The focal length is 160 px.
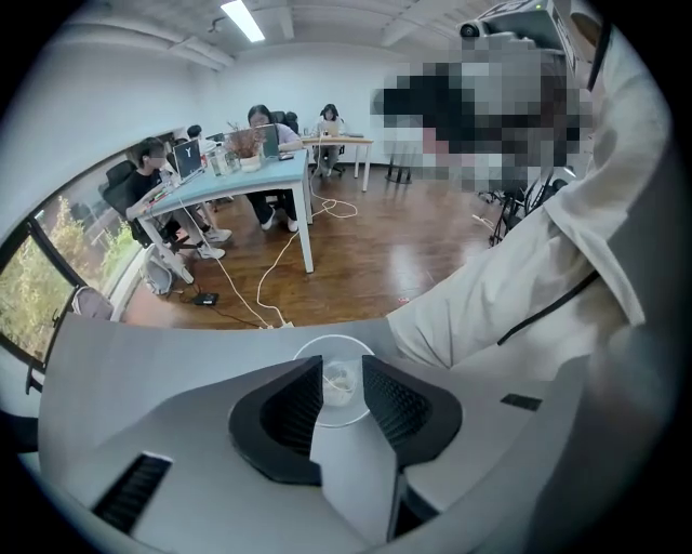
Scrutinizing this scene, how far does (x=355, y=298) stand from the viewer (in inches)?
44.45

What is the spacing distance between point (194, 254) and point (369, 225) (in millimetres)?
1895

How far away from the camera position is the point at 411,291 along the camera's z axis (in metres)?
1.180

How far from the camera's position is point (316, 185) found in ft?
8.039

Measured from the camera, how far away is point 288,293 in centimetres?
112.4

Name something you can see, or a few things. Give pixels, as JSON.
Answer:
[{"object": "cup", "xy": [336, 347]}]

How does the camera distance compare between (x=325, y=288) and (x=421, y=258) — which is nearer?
(x=325, y=288)

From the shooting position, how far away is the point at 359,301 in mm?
1113

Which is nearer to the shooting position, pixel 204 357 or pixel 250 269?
pixel 204 357

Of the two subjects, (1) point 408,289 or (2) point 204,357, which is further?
(1) point 408,289

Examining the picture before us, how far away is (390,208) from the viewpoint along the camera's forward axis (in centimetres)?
204.5

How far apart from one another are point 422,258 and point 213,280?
1853 mm

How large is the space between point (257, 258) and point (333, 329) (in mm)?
1344

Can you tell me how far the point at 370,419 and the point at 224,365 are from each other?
20.6cm

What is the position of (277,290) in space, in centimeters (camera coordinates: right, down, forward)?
(-47.2, 12.4, 113.7)

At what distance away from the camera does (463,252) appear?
1.536 m

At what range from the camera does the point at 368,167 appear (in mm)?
2103

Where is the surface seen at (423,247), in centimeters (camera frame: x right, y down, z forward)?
(82.1, -26.7, 154.2)
